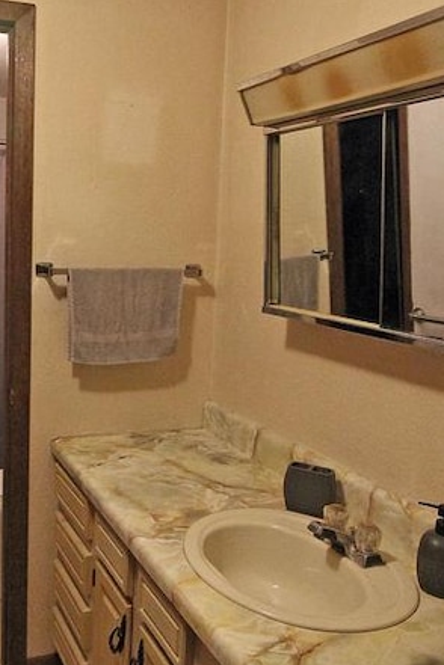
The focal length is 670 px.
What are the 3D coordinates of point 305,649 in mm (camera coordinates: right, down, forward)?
(125, 501, 1111)

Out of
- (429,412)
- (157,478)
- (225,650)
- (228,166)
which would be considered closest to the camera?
(225,650)

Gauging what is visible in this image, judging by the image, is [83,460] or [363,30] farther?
[83,460]

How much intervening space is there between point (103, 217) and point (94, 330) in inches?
14.2

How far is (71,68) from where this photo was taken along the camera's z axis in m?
1.96

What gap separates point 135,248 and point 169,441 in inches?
24.7

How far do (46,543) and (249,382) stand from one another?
2.77 ft

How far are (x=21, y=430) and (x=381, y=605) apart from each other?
119cm

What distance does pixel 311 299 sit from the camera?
1.71 meters

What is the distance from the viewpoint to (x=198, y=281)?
224 centimetres

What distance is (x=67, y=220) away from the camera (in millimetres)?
2010

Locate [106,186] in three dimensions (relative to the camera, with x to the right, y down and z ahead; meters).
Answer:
(-0.37, -0.46, 2.06)

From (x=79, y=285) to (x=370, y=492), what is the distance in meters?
0.99

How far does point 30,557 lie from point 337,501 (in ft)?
3.47

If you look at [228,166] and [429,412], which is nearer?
[429,412]

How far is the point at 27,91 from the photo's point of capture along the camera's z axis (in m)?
1.90

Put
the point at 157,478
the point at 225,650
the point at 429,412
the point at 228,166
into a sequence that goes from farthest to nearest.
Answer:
the point at 228,166, the point at 157,478, the point at 429,412, the point at 225,650

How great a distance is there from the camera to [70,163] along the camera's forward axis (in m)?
2.00

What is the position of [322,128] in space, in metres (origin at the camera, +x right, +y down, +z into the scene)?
(0.23, -0.48, 1.61)

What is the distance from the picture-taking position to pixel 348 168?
155 centimetres

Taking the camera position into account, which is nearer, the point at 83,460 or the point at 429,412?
the point at 429,412

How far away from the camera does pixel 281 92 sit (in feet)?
5.35

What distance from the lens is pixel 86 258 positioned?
2058 mm
